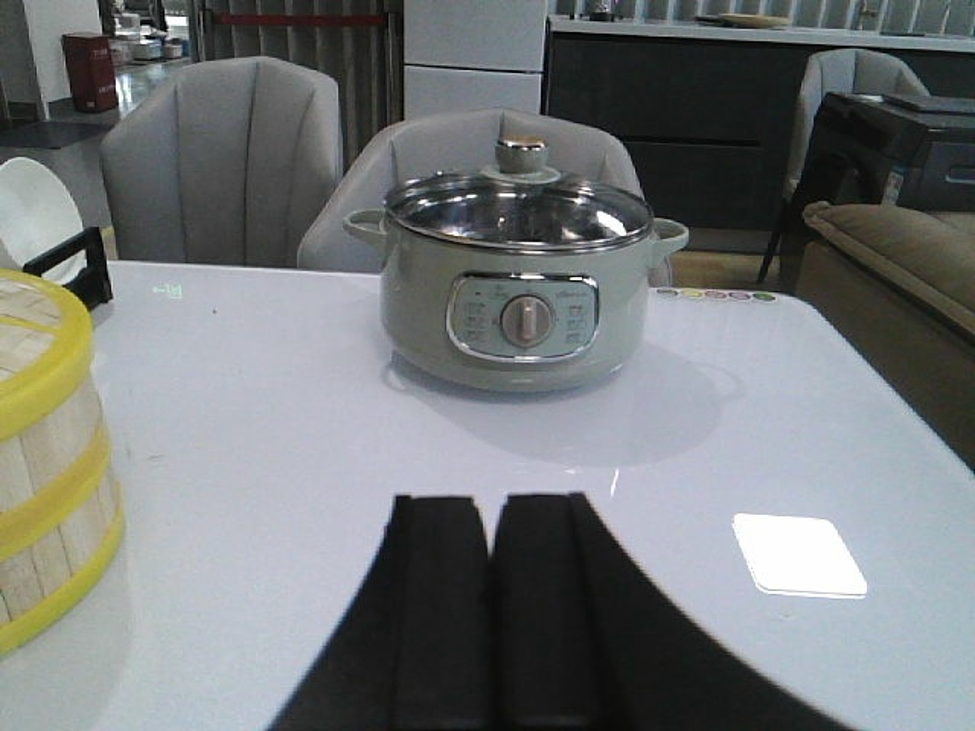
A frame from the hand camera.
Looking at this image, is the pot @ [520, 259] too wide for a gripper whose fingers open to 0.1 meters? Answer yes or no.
yes
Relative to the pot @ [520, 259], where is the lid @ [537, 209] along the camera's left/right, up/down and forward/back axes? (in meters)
0.019 right, then 0.053 up, then 0.084 forward
